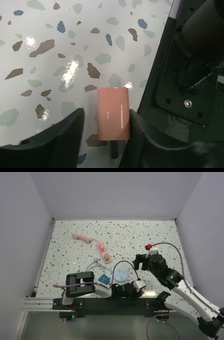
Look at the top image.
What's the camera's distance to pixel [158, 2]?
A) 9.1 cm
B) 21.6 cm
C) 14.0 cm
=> B
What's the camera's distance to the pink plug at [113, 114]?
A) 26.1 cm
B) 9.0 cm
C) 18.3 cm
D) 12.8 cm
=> D
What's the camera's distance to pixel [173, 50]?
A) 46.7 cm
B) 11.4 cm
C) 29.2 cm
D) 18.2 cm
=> D
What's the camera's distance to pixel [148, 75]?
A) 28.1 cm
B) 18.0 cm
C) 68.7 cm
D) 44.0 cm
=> B
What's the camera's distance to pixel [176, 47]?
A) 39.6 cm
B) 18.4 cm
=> B
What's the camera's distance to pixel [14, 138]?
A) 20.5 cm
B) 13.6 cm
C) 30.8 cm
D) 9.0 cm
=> B
